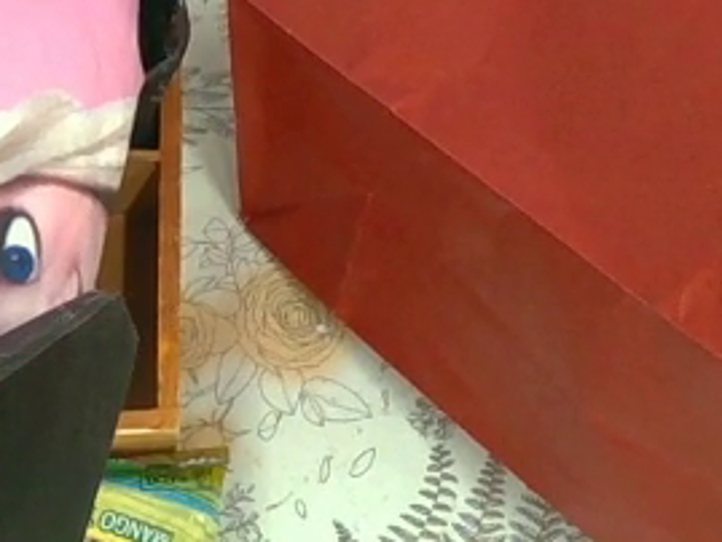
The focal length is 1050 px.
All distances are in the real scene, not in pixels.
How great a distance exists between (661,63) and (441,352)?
11.5 cm

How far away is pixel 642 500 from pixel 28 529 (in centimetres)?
21.1

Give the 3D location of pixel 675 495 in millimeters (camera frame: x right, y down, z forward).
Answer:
(85, 60, 279)

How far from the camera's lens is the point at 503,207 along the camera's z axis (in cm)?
25.3

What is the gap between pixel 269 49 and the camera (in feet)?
0.982

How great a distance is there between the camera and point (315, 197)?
33.1 cm

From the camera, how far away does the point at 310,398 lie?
37.0 centimetres

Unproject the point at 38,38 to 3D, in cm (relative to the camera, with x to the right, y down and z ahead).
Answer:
(-9.1, -6.6, 30.2)

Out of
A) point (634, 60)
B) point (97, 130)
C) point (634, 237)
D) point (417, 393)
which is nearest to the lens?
point (634, 237)

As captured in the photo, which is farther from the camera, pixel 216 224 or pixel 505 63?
pixel 216 224

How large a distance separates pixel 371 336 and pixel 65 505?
229 mm

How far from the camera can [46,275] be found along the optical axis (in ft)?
0.974

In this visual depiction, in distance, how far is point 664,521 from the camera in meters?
0.293

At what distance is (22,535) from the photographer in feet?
0.398

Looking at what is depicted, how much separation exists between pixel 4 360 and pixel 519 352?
192 millimetres

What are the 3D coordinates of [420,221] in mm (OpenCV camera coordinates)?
(17, -14, 292)

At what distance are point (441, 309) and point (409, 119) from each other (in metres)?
0.069

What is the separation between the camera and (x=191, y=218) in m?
0.387

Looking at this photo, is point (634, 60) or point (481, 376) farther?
point (481, 376)

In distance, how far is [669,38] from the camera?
0.272m

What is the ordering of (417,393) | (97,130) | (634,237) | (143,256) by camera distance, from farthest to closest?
(417,393)
(143,256)
(97,130)
(634,237)

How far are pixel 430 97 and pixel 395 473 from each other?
14.9cm

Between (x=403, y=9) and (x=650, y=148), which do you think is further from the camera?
(x=403, y=9)
